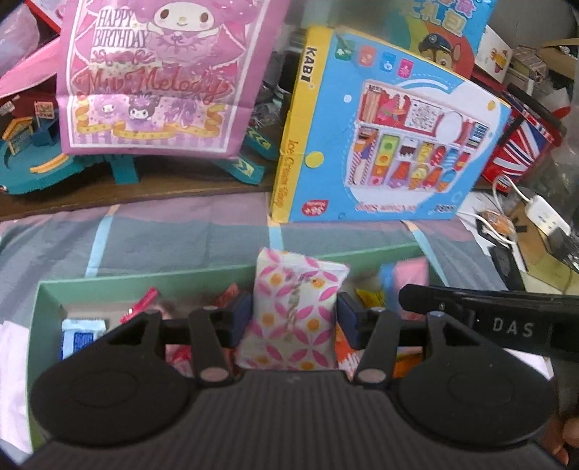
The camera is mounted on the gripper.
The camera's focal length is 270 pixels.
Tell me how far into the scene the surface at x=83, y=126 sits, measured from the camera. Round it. 20 centimeters
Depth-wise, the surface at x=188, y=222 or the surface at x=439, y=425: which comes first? the surface at x=439, y=425
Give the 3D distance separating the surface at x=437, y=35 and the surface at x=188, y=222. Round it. 64 centimeters
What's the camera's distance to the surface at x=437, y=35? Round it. 42 centimeters
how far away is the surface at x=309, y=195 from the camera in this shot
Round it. 32 centimeters
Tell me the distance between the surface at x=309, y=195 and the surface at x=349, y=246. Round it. 8 centimeters
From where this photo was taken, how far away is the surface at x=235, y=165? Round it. 33 centimeters
